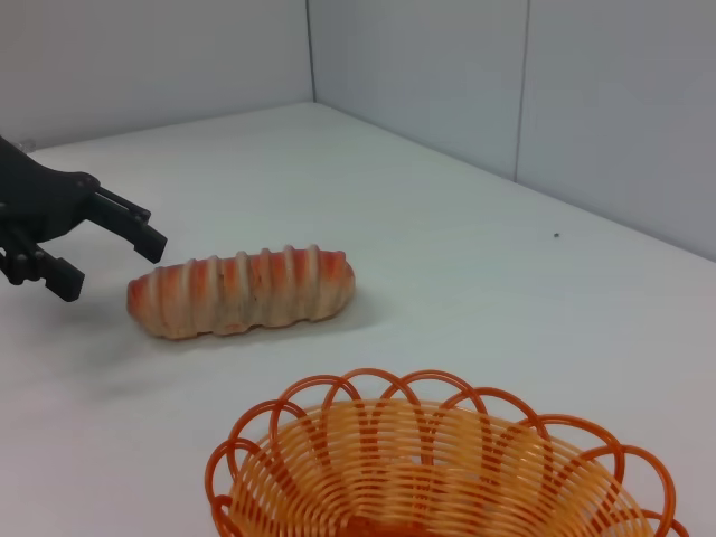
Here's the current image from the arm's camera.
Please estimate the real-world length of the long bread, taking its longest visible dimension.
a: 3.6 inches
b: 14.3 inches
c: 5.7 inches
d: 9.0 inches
c
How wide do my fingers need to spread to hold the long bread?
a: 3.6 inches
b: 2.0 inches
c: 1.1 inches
b
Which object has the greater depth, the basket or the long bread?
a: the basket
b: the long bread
b
